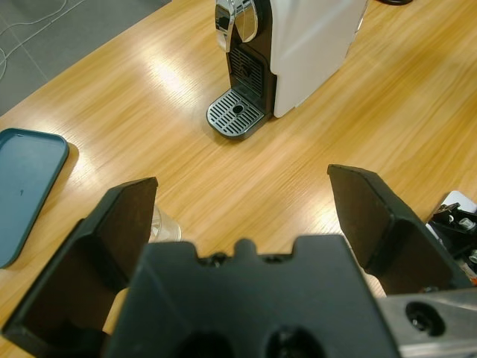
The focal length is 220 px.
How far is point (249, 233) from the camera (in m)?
0.326
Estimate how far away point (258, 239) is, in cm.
32.2
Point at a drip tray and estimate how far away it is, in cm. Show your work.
Pixel: (232, 115)
Edge pixels: (215, 101), (252, 132)
Size in the image = √((252 - 215)² + (132 - 101)²) = 48 px
Actual size ≈ 8.6 cm
Distance = focal length · actual size / size in the image = 220 · 8.6 / 48 = 39.4 cm
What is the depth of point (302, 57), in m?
0.299
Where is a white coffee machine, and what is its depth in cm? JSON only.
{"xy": [284, 46], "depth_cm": 25.9}
